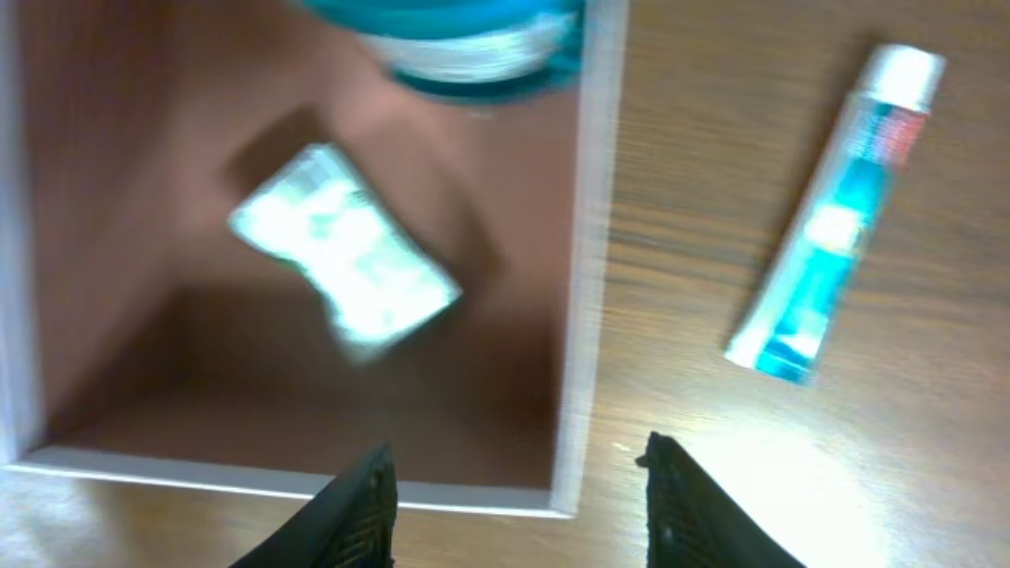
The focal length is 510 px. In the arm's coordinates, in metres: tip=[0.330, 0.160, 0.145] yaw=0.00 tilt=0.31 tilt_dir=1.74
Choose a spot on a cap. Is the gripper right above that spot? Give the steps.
Cap: at (903, 71)
Spot straight below the gripper: (519, 317)
Gap right in the image ≈ 0.156 m
Gap up in the image ≈ 0.108 m
Image right, in the arm's axes = (cos(yaw), sin(yaw)) = (cos(0.00), sin(0.00)) = (1.000, 0.000)
Image up, in the arm's axes = (-sin(yaw), cos(yaw)) = (0.000, 1.000)
Move = gap right · image right + gap up · image up = 0.156 · (1.000, 0.000) + 0.108 · (0.000, 1.000) = (0.156, 0.108) m
New position = tip + move = (0.330, 0.160) + (0.156, 0.108) = (0.486, 0.268) m
Length of the move = √(0.156² + 0.108²) = 0.190 m
Lined up (within 0.02 m)? 0.190 ≥ 0.02, so no
